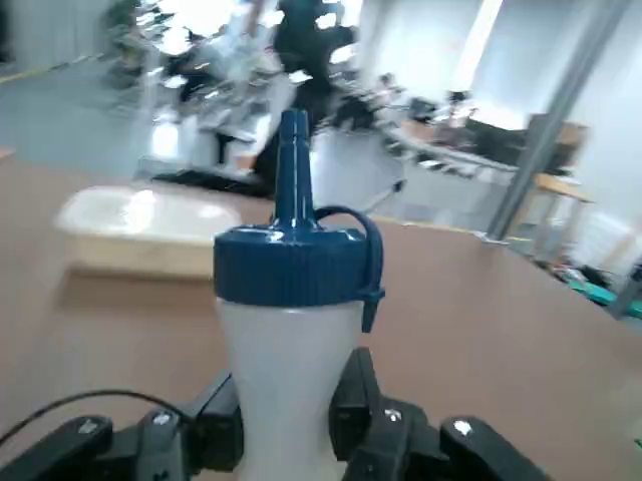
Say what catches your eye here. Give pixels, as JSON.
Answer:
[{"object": "transparent sauce bottle", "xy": [286, 341]}]

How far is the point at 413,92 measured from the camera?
6.190 meters

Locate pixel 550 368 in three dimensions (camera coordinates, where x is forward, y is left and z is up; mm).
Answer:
(526, -309, -169)

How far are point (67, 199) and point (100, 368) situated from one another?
1.186ft

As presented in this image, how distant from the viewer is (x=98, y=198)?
476 millimetres

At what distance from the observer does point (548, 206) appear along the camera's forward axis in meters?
3.070

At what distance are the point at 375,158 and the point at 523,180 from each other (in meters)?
4.538

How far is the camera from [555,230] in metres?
3.279

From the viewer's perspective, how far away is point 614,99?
346.0 centimetres

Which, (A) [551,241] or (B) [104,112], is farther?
(B) [104,112]

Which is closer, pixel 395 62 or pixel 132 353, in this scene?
pixel 132 353

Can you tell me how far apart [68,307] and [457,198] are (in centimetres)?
271.8

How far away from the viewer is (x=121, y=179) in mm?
713

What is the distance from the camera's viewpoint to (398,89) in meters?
6.288

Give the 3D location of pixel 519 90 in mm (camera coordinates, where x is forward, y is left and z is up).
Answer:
(4830, -2447, 1936)

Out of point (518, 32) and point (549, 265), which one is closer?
point (549, 265)

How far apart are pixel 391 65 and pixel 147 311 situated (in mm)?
6674

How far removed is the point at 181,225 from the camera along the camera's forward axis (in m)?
0.479
